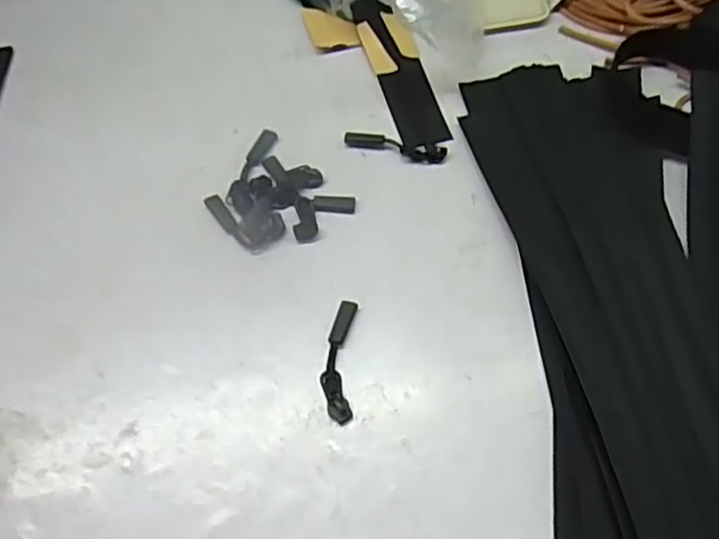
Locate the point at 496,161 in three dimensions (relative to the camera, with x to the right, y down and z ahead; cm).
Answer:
(7.9, -6.2, 37.7)

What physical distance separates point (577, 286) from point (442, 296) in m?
0.071

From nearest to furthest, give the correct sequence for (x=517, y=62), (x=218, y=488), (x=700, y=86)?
(x=218, y=488)
(x=700, y=86)
(x=517, y=62)

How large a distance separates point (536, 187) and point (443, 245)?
0.062 metres

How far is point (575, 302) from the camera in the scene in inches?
13.35

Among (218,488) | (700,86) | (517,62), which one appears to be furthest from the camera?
(517,62)

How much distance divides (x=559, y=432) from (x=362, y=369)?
0.102 m

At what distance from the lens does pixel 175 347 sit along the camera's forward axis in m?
0.342

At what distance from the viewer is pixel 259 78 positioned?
41.8cm

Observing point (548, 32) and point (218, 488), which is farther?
point (548, 32)

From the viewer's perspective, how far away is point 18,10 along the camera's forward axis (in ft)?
1.442

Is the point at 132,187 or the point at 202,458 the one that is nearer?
the point at 202,458

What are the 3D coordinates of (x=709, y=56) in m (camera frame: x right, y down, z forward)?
(0.215, -0.131, 0.396)

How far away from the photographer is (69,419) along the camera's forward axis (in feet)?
1.060

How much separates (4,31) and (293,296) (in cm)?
26.5

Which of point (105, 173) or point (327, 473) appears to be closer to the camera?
point (327, 473)

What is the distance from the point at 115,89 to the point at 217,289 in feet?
0.511

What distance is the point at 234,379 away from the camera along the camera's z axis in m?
0.333

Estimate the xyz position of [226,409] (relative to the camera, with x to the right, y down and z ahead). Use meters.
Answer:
(-0.065, 0.069, 0.326)

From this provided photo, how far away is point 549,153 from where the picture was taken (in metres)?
0.380

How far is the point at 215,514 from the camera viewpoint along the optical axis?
0.305m

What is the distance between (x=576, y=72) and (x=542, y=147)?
0.068 metres

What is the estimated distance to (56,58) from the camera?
1.388 ft
